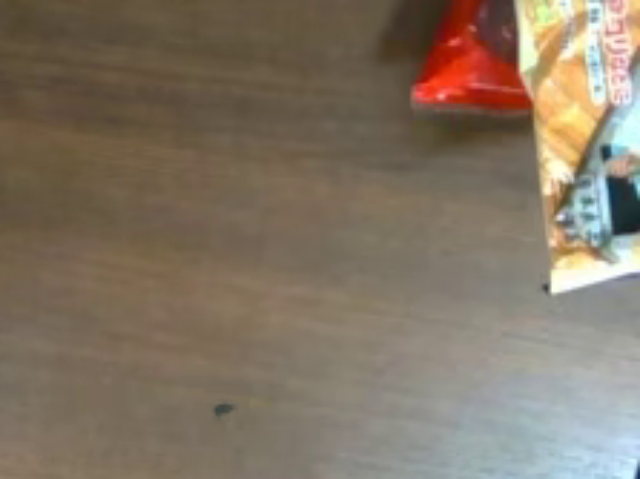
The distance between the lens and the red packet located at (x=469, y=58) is 367 mm.
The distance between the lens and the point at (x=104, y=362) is 402 mm.
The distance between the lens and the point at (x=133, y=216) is 389 mm.
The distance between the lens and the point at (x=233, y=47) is 379 mm.
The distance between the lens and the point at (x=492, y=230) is 411 mm.
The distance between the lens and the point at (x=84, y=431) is 408 mm.
